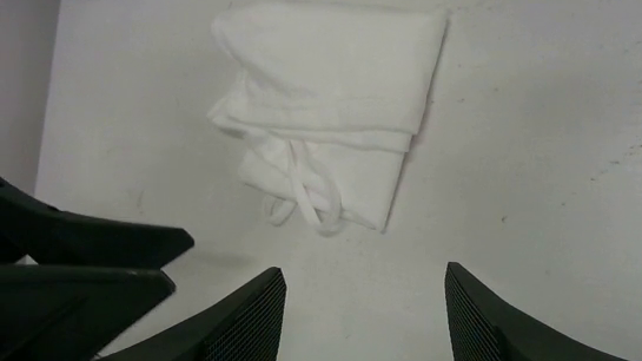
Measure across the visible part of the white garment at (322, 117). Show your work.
Real span: about 14.0 cm
Edges: (315, 225), (330, 5)
Span in the image = sqrt((330 - 315)^2 + (225 - 5)^2) = 221 px
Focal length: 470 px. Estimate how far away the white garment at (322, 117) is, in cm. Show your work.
Depth = focal length * real span / span in the image = 470 * 14.0 / 221 = 29.8 cm
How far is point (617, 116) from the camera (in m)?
0.21
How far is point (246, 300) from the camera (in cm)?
11.3
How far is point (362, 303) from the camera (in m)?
0.28
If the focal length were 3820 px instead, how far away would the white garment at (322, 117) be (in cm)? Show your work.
Depth = focal length * real span / span in the image = 3820 * 14.0 / 221 = 242.0 cm
